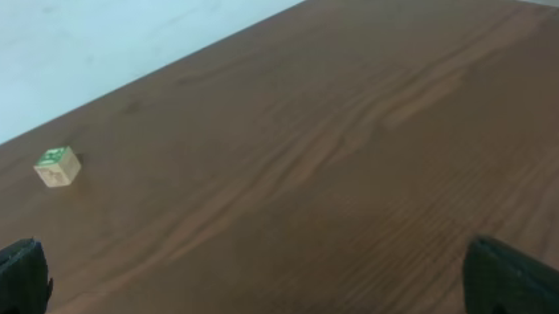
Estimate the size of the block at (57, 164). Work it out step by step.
Physical span ≈ 4.1 cm
Edge pixels: (48, 151), (69, 183)
Span in pixels = √((69 − 48)² + (183 − 151)²) = 38 px
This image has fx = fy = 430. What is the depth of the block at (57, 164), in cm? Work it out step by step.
Distance = focal length × physical span / span in pixels = 430 × 4.1 / 38 = 46.4 cm
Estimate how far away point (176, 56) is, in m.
0.677
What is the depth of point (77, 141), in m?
0.528
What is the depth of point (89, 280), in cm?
34.0
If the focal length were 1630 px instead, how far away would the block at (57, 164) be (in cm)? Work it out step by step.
Distance = focal length × physical span / span in pixels = 1630 × 4.1 / 38 = 175.9 cm
